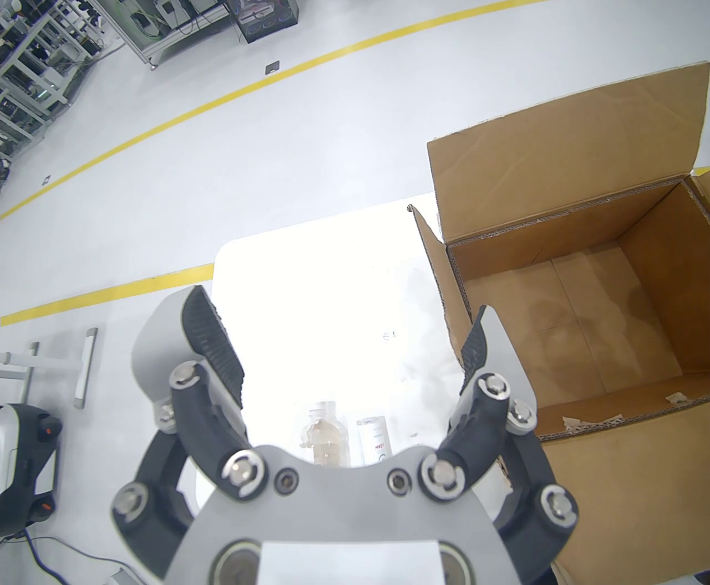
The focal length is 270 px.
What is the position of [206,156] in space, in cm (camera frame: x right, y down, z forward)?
(-95.0, -94.6, 176.5)

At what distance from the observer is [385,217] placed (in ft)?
1.812

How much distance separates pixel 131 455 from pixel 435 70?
2618 mm

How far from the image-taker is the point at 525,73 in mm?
1271

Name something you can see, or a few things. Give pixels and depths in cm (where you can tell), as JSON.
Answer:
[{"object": "clear bottle", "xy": [330, 437]}, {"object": "box", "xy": [561, 165], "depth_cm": 27.6}]

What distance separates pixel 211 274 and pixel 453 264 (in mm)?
1409

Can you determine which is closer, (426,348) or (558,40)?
(426,348)

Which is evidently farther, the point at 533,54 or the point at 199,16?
the point at 199,16

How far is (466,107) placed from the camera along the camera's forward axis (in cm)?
130.4

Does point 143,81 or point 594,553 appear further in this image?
point 143,81

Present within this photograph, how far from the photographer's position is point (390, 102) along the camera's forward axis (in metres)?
1.450

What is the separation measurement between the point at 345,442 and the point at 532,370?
12.74 inches

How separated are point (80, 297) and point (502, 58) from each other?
3.013 meters

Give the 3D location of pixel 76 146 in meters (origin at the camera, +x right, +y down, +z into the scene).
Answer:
(-2.768, -1.529, 2.486)

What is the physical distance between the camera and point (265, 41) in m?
2.023

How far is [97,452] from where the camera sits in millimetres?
1319

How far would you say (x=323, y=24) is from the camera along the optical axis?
6.161 ft

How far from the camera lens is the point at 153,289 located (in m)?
1.538
